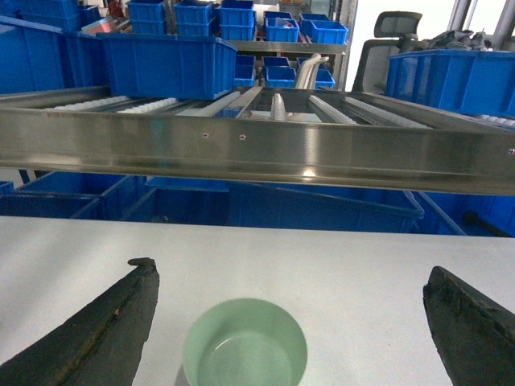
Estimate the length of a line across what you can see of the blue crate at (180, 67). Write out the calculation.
True size ≈ 40.6 cm
Opposite edges: (105, 63), (234, 70)
Apparent size = √((234 − 105)² + (70 − 63)²) = 129 px
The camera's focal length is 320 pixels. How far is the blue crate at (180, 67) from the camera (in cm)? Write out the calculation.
Depth = focal length × true size / apparent size = 320 × 40.6 / 129 = 100.7 cm
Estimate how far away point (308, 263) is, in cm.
48.3
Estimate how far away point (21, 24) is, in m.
0.719
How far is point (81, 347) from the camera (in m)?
0.065
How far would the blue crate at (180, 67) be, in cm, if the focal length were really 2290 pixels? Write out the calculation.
Depth = focal length × true size / apparent size = 2290 × 40.6 / 129 = 720.7 cm
